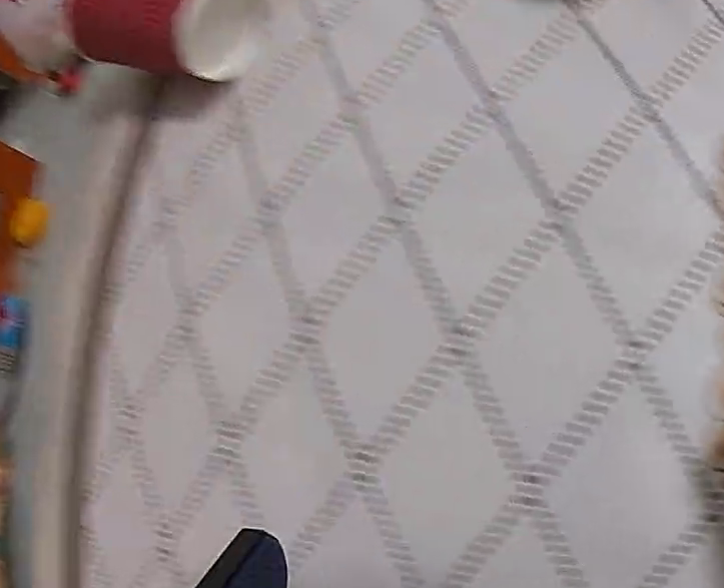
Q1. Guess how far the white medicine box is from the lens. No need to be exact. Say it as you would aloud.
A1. can't see any white medicine box

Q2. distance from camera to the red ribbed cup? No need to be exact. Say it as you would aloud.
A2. twenty-eight centimetres

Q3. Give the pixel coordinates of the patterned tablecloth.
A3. (428,274)

